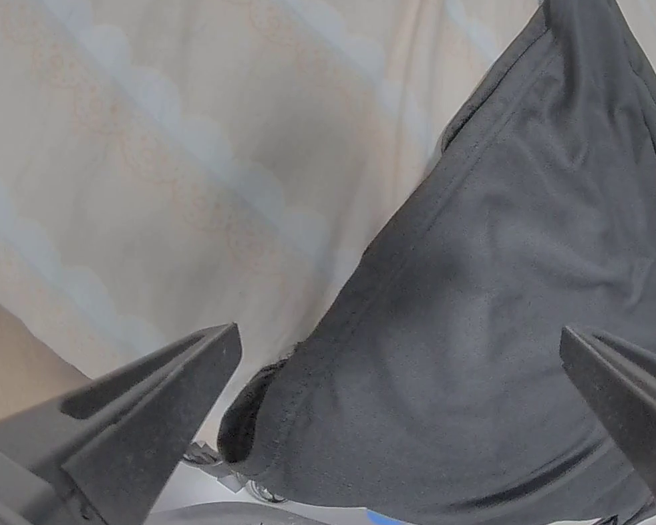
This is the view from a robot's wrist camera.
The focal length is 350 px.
depth from camera for the spot at (308,366) approx. 0.147 m
depth from camera for the spot at (178,384) approx. 0.079 m
depth from camera for the spot at (184,123) approx. 0.125 m
depth from camera for the spot at (390,376) approx. 0.156 m
depth from camera for the spot at (339,328) approx. 0.147 m
